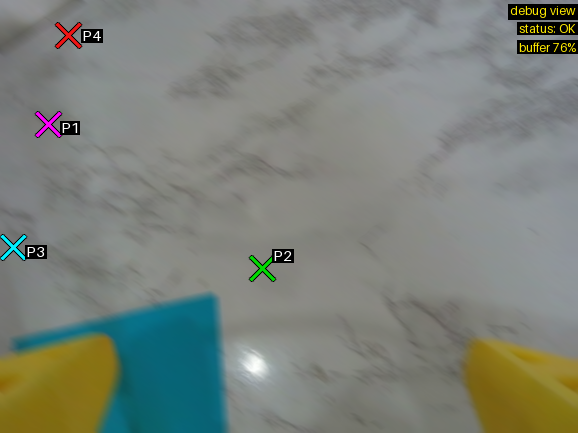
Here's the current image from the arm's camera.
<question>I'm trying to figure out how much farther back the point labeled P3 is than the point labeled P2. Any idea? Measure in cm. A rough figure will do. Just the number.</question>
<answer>12</answer>
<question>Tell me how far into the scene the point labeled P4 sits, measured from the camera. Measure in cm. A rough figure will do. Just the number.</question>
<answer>36</answer>
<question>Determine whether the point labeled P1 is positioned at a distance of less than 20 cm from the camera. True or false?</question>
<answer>false</answer>
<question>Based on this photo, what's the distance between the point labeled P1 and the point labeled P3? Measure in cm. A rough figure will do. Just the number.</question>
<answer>12</answer>
